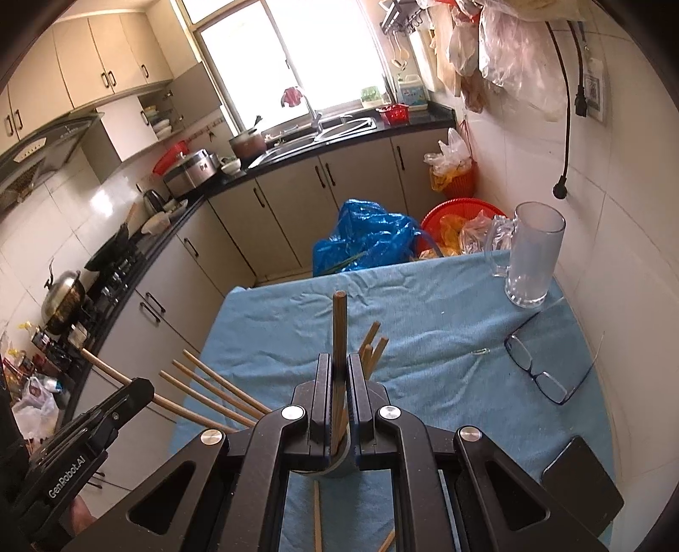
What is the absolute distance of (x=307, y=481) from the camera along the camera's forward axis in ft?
0.89

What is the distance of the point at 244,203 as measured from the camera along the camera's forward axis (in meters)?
1.39

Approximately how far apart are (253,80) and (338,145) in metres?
0.99

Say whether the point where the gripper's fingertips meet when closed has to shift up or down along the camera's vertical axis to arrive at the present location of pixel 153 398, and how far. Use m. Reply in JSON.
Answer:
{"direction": "down", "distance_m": 0.037}

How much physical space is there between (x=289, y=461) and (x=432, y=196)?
1.43 meters

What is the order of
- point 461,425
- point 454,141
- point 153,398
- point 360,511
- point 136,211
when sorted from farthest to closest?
point 136,211 → point 454,141 → point 461,425 → point 360,511 → point 153,398

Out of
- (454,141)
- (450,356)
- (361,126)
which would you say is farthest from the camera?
(361,126)

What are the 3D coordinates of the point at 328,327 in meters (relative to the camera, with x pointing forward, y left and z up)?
(0.444, 0.011, -0.058)

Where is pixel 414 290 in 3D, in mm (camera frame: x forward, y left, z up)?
(440, -139, 5)

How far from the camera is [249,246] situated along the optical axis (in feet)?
5.33

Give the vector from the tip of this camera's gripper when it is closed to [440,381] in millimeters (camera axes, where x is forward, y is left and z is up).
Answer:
(187, -141, -83)

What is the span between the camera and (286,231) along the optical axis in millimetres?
1515

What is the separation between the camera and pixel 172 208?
4.174ft

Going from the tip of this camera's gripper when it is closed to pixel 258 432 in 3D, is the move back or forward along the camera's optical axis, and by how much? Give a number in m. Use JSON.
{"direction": "back", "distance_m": 0.064}

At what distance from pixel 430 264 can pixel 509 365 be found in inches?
9.44

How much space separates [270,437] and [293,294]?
1.557 feet

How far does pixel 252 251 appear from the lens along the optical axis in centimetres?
165.0

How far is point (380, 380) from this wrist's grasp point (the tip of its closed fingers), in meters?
0.24

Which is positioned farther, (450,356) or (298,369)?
(298,369)

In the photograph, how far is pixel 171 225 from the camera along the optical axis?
3.677ft

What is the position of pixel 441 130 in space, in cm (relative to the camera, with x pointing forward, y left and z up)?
(99.0, -50.6, 77.2)

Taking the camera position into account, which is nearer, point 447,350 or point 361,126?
point 447,350

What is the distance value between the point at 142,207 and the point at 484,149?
1.97m

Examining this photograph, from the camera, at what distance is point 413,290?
44.0 centimetres

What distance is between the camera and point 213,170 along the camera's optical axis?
53.26 inches

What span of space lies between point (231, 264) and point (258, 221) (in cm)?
32.8
